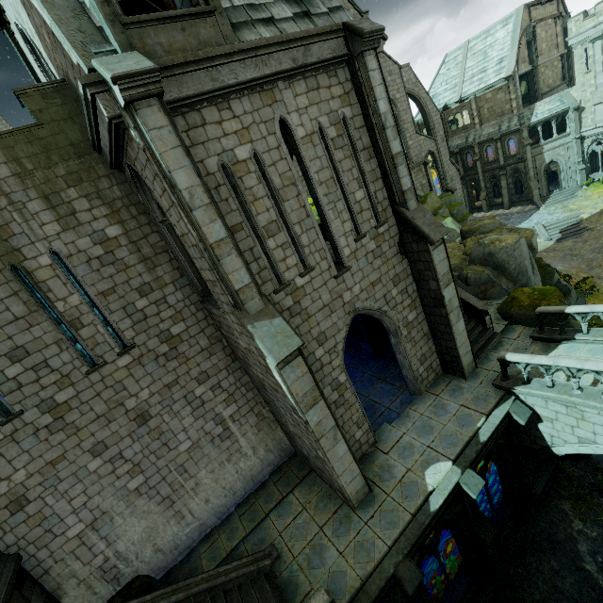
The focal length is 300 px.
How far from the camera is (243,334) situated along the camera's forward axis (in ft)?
27.2

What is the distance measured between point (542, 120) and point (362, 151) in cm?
3765

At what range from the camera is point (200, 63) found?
264 inches

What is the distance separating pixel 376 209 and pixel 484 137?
1502 inches

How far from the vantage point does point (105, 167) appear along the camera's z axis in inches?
352

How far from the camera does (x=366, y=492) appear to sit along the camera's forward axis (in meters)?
9.73

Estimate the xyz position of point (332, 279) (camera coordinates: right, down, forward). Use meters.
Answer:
(0.96, -0.70, 9.49)

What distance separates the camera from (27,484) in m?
8.55

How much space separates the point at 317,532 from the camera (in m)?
9.41

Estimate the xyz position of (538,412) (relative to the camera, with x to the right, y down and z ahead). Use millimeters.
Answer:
(8246, 3853, 10492)

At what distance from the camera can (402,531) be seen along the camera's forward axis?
8477mm

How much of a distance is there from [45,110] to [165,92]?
4390mm

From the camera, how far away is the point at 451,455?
9.74 m

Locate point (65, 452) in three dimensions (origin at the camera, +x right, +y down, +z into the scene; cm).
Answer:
(-701, 449, 895)

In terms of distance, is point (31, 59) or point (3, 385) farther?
point (31, 59)

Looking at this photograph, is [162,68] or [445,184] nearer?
[162,68]

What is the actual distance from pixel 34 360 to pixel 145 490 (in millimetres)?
5355

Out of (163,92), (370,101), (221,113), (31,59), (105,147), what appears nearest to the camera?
(163,92)

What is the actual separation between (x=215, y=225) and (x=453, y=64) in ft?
160

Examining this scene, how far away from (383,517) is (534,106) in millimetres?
44586

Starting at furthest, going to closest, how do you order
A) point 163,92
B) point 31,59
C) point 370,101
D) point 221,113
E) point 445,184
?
point 445,184 > point 31,59 > point 370,101 > point 221,113 > point 163,92

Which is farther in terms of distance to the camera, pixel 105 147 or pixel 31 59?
pixel 31 59

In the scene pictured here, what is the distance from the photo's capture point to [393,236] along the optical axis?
10.7 metres
